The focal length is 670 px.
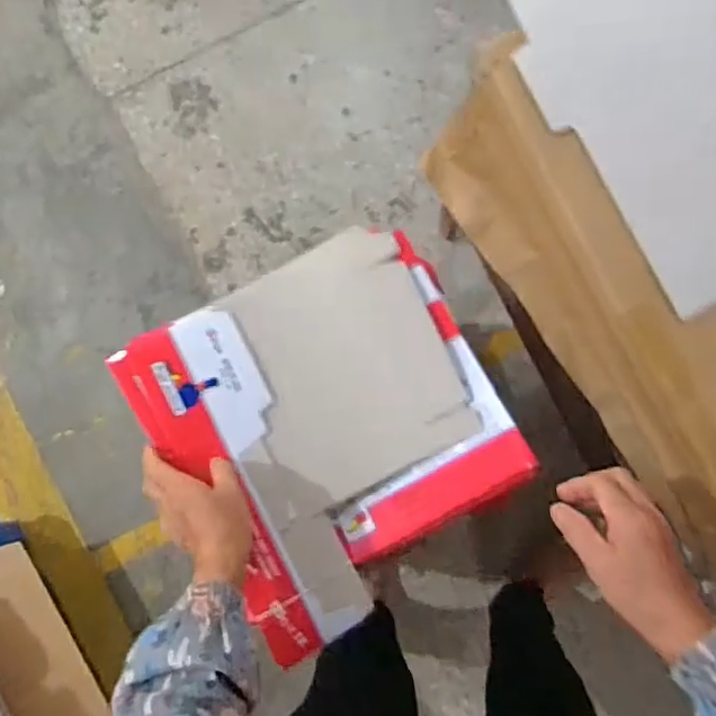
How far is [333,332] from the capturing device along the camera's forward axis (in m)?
0.692

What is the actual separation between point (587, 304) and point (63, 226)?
1.062 metres

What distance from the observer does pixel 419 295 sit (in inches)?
27.75

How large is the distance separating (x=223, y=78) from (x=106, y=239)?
405 mm

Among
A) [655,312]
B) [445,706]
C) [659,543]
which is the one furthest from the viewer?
[445,706]

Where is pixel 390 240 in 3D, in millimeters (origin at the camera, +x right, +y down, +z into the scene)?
(33, -122, 692)

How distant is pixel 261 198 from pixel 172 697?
1020 mm

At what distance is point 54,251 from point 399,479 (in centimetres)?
95.3

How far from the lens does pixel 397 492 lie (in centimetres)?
69.9

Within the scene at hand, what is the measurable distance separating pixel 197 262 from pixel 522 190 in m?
0.821

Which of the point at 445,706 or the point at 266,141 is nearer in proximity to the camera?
the point at 445,706

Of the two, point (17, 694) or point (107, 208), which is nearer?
point (17, 694)

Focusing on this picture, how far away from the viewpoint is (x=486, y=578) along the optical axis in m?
1.275

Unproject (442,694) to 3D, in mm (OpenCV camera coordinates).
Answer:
(157, 620, 1227)

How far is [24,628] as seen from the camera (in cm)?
112.0

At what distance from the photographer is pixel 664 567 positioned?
45.3 cm

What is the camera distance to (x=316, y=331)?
68.8 cm

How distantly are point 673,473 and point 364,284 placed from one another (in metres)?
0.355

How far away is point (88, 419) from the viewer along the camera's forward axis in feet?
4.304

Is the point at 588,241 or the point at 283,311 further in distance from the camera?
the point at 283,311

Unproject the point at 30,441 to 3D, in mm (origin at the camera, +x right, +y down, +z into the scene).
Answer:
(-633, 162, 1287)

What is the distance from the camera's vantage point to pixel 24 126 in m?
1.309

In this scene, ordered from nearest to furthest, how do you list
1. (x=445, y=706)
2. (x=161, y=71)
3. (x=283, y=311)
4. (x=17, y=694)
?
(x=283, y=311), (x=17, y=694), (x=445, y=706), (x=161, y=71)
